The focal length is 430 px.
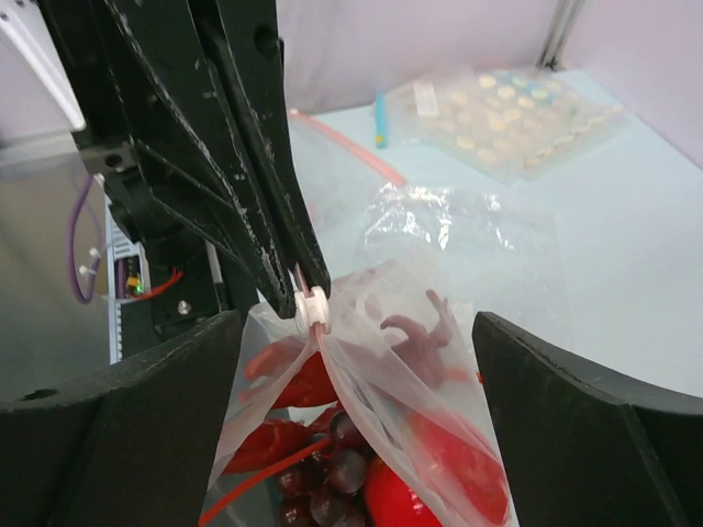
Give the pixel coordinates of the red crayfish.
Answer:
(311, 384)

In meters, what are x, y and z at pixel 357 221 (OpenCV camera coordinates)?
(0.001, -0.058, 0.564)

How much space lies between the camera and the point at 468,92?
736 mm

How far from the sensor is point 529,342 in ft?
0.314

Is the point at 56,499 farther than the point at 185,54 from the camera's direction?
No

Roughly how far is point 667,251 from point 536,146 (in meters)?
0.237

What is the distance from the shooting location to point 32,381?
43.3cm

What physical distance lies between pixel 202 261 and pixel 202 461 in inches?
17.41

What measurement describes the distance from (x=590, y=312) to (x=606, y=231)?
0.154 m

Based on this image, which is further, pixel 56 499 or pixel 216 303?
pixel 216 303

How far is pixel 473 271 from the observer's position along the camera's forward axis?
0.518 metres

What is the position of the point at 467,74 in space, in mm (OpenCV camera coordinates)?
(198, -342, 763)

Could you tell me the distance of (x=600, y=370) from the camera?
7.9 cm

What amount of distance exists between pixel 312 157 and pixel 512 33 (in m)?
0.480

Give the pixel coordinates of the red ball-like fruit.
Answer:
[423, 500]

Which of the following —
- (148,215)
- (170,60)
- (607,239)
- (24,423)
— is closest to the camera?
(24,423)

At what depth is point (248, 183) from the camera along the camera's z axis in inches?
5.49

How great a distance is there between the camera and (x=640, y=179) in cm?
66.3

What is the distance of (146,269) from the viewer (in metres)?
0.511
